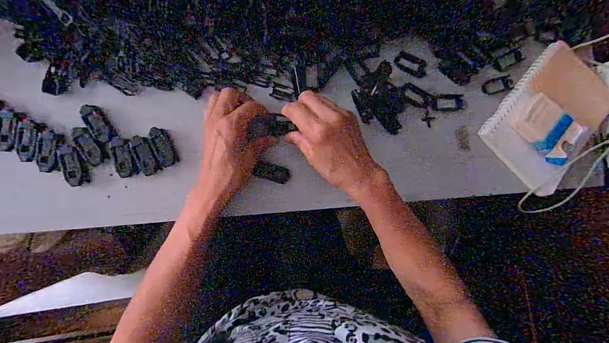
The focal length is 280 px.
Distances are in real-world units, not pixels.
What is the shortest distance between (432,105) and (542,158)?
0.183m

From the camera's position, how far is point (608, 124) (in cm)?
44.5

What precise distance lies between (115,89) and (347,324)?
382mm

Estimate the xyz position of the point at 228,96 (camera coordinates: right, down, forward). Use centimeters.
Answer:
(-9.1, -8.9, 32.9)

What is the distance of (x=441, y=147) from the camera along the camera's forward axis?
416mm

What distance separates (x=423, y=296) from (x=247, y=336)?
223 millimetres

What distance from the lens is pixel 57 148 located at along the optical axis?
0.331 meters

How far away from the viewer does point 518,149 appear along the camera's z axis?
1.365ft

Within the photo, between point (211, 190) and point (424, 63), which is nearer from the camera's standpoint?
point (211, 190)

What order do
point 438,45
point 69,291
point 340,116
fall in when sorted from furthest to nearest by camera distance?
point 69,291 > point 438,45 > point 340,116

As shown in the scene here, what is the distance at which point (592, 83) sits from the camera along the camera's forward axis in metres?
0.444

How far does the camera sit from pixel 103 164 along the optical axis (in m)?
0.340

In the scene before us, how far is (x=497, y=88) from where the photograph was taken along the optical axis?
0.423m

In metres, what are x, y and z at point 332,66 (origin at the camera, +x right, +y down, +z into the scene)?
(0.038, -0.143, 0.377)

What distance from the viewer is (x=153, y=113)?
0.347m

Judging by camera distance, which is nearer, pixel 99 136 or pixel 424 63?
pixel 99 136

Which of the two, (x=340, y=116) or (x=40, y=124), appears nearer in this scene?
(x=340, y=116)

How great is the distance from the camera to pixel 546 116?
0.394 metres

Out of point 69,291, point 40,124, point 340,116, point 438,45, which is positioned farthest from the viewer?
point 69,291

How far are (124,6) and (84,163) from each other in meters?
0.191

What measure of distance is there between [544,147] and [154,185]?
0.550 meters

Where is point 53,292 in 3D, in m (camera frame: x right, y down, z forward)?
(-0.589, 0.283, 0.649)

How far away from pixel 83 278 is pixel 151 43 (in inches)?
27.63
